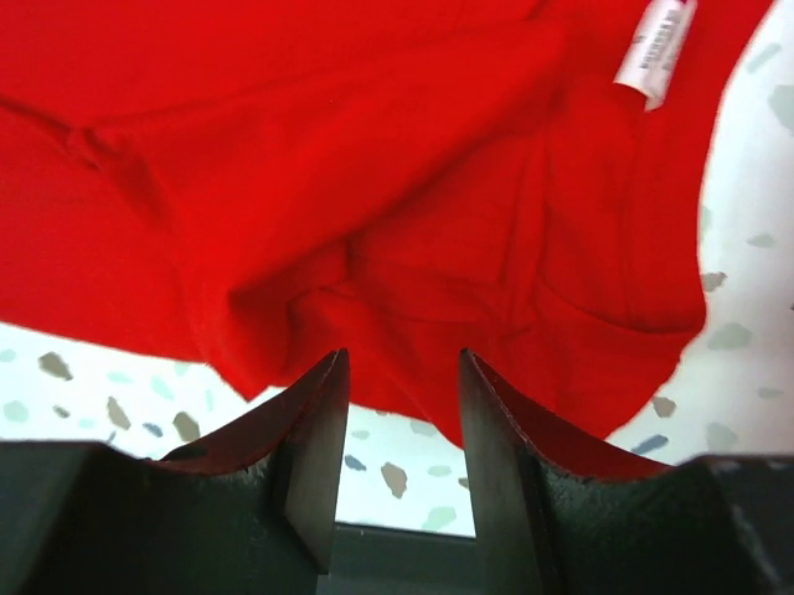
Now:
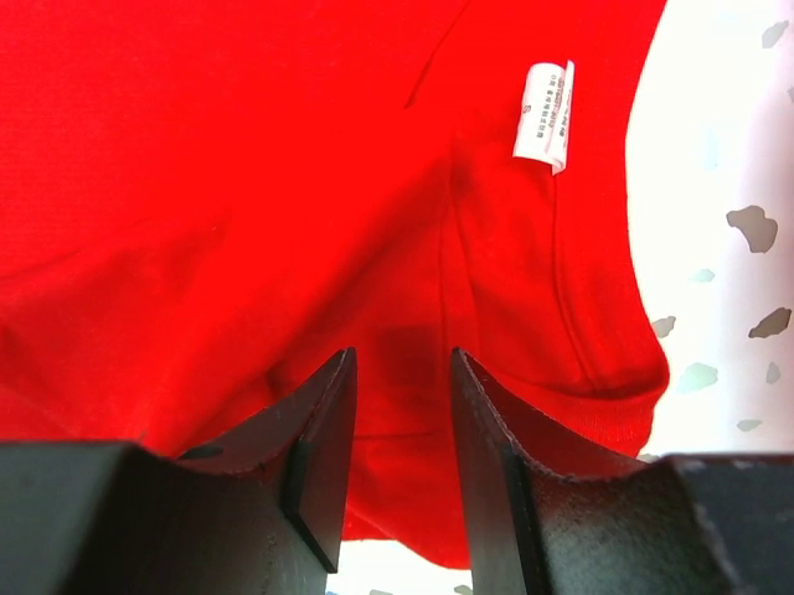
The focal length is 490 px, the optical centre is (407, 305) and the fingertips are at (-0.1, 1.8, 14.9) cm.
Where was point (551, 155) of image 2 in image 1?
[650, 88]
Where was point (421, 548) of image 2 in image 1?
[450, 435]
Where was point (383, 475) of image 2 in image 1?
[427, 355]
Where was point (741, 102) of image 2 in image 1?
out of view
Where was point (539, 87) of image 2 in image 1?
[655, 20]
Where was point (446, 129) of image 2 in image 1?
[560, 46]
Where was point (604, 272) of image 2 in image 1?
[669, 217]
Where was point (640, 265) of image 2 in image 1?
[705, 218]
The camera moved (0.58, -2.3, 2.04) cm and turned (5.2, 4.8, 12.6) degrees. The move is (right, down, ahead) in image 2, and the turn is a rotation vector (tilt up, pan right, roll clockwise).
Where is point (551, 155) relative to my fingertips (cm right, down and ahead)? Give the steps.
Same point in image 1: (650, 88)
Lens distortion: small
Corrected for the turn = (650, 88) rotated by (-5.2, -4.8, -12.6) degrees = (549, 105)
Disparity in y = 105 − 155 = -50 px
Pixels from centre = 105 − 305 = -200 px
Depth = (focal length × move down − pixels from centre × move ahead) ÷ disparity = (490 × (-2.3) − (-200) × 2.04) ÷ (-50) = (-1127 − (-408)) ÷ (-50) = -719 ÷ (-50) = 14.4 cm
Right of the camera = (x − centre x) × depth ÷ focal length = (551 − 407) × 14.4 ÷ 490 = 4.2 cm
Down from the camera = (y − centre y) × depth ÷ focal length = (155 − 305) × 14.4 ÷ 490 = -4.4 cm
From the fingertips = (right, down, depth) − fingertips = (4.2, -4.4, 14.4) − (-0.1, 1.8, 14.9) = (4.3, -6.2, -0.5) cm
Is that point where the fingertips would close? no
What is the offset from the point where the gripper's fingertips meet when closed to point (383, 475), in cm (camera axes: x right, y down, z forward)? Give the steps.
Same point in image 1: (427, 355)
Lens distortion: small
Corrected for the turn = (427, 355) rotated by (-5.2, -4.8, -12.6) degrees = (402, 399)
Disparity in y = 399 − 475 = -76 px
Pixels from centre = 399 − 305 = 94 px
Depth = (focal length × move down − pixels from centre × move ahead) ÷ disparity = (490 × (-2.3) − 94 × 2.04) ÷ (-76) = (-1127 − 191.76) ÷ (-76) = -1318.76 ÷ (-76) = 17.4 cm
Right of the camera = (x − centre x) × depth ÷ focal length = (383 − 407) × 17.4 ÷ 490 = -0.9 cm
Down from the camera = (y − centre y) × depth ÷ focal length = (475 − 305) × 17.4 ÷ 490 = 6.0 cm
From the fingertips = (right, down, depth) − fingertips = (-0.9, 6.0, 17.4) − (-0.1, 1.8, 14.9) = (-0.8, 4.2, 2.5) cm
Is that point where the fingertips would close? no
